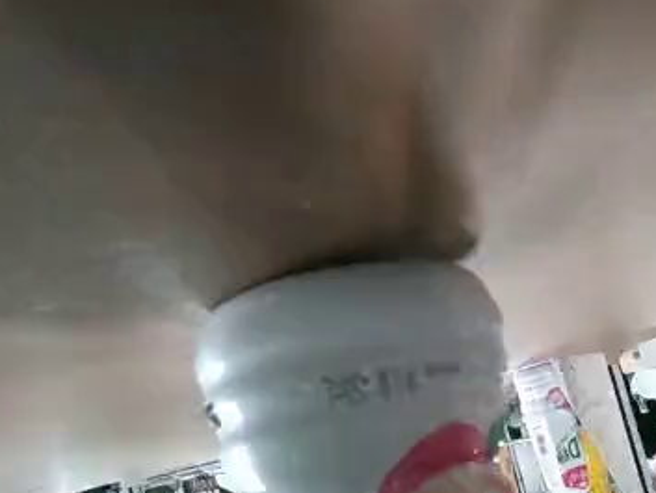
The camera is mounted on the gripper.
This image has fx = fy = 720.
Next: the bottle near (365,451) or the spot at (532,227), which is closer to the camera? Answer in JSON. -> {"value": "bottle near (365,451)"}
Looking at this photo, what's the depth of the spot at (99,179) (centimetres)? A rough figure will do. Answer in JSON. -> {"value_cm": 8}
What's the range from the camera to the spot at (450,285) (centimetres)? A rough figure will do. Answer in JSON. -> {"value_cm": 13}
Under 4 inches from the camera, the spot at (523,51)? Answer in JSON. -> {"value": true}
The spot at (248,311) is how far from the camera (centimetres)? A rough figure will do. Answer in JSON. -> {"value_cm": 12}
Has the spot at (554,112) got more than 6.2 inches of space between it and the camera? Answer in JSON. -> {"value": false}
